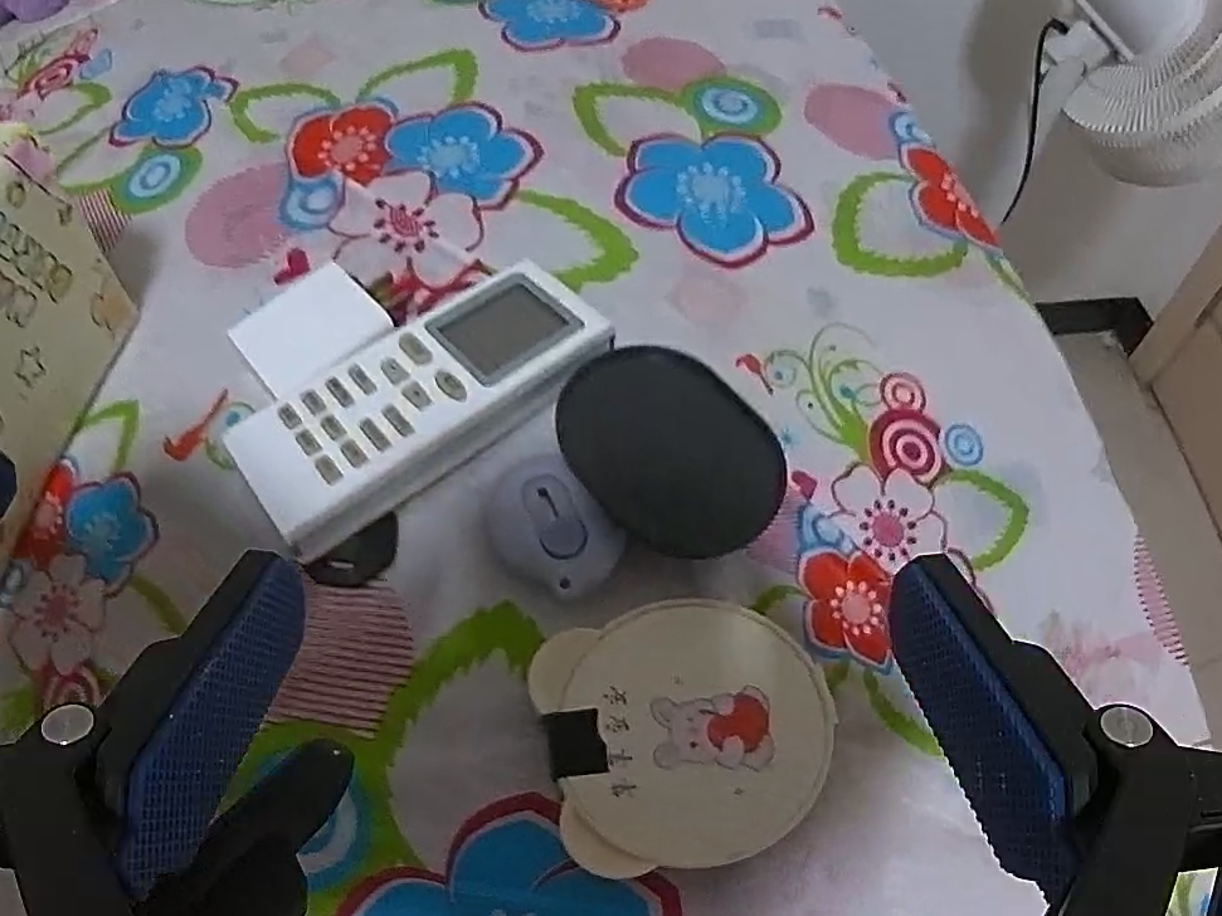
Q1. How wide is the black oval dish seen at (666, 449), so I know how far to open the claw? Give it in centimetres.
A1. Looks like 7.2 cm.

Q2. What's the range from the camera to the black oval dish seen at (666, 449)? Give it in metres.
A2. Its depth is about 0.221 m.

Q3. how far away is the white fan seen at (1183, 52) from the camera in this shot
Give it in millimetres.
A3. Maybe 472 mm.

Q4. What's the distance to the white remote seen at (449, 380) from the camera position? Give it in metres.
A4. I'd say 0.225 m.

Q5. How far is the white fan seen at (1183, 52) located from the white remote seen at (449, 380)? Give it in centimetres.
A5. About 64.2 cm apart.

